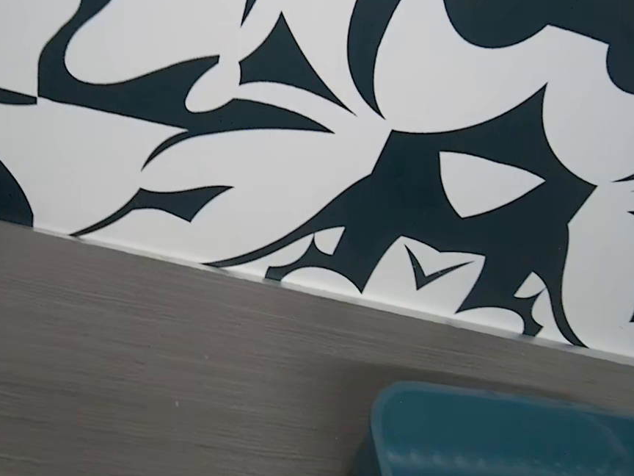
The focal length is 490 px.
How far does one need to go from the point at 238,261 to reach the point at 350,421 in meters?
0.203

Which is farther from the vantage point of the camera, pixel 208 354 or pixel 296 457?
pixel 208 354

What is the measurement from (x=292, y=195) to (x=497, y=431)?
26.9 centimetres

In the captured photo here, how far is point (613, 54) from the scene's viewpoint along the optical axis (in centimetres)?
51.8

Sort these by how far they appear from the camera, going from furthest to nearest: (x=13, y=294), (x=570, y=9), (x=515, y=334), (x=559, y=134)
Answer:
1. (x=515, y=334)
2. (x=559, y=134)
3. (x=570, y=9)
4. (x=13, y=294)

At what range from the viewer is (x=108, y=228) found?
1.639 ft

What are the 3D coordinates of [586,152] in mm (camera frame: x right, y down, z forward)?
(257, -78, 571)

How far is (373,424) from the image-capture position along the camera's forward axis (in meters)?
0.360

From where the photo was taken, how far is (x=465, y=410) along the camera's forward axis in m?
0.421

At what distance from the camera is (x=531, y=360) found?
0.632m

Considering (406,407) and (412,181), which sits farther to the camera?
(412,181)

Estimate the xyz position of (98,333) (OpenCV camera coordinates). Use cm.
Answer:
(-19.4, 8.0, 40.5)

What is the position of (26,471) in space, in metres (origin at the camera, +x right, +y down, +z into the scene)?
(-0.196, 0.149, 0.293)

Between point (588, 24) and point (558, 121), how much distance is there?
8.3 centimetres

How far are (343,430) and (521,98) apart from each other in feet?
1.089

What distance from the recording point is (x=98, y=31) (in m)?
0.402

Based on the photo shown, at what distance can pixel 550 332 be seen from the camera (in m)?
0.702

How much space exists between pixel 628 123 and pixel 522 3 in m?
0.172

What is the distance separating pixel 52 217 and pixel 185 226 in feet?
0.469

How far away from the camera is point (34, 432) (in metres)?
0.315

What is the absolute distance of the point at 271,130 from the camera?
19.08 inches

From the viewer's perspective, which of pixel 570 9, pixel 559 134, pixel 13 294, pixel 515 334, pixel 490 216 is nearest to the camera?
pixel 13 294
